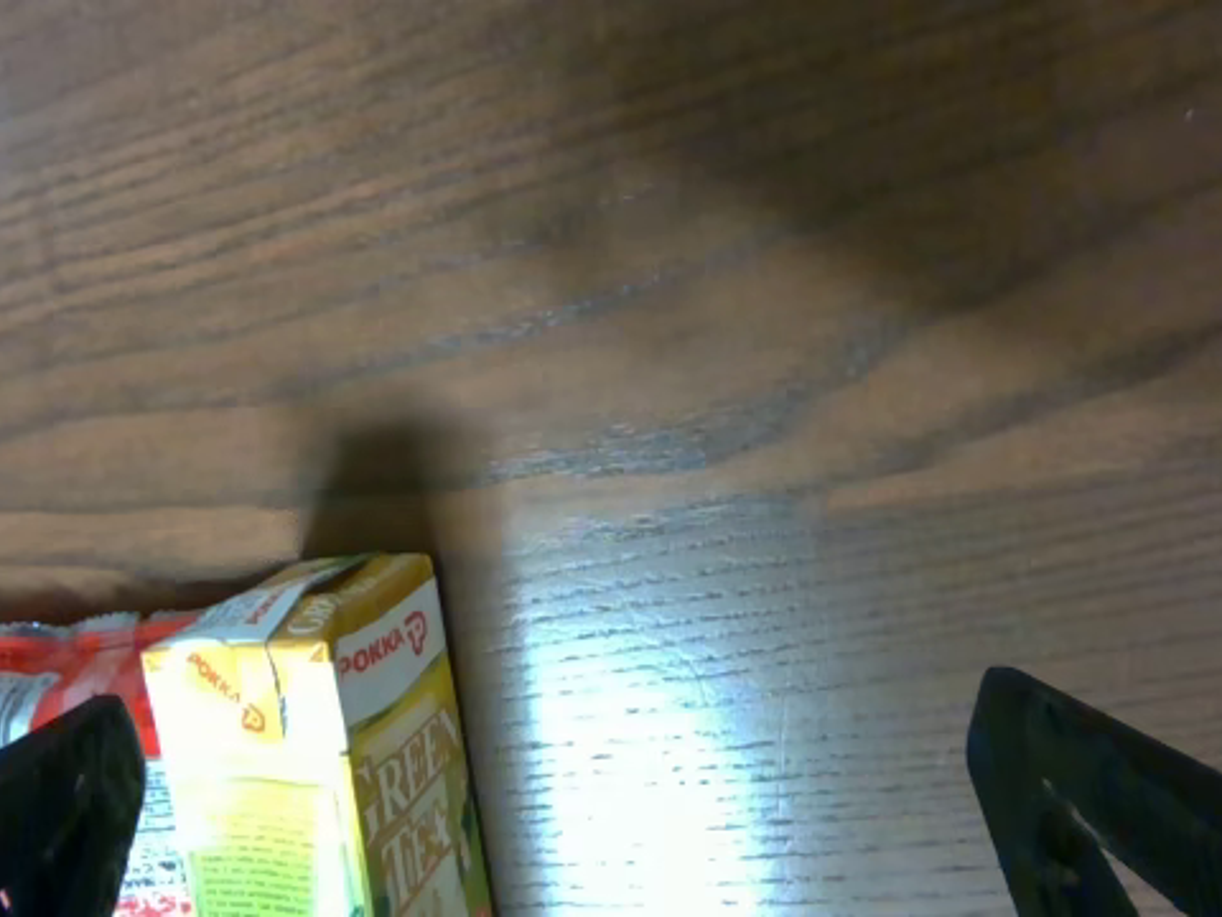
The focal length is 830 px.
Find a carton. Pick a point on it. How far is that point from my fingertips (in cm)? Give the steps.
Where the fingertips would meet: at (532, 758), depth ~ 9.5 cm
Carton: at (301, 691), depth ~ 14.2 cm
Forward = object depth - fingertip depth = 14.2 - 9.5 = 4.7 cm
Right of the fingertips ~ -4.0 cm
Down from the fingertips ~ 0.6 cm
Straight-line distance = sqrt(forward**2 + right**2 + down**2) = sqrt(4.7**2 + (-4.0)**2 + 0.6**2) = 6.2 cm
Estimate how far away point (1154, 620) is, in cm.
15.5
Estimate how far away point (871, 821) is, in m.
0.174
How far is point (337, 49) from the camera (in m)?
0.179
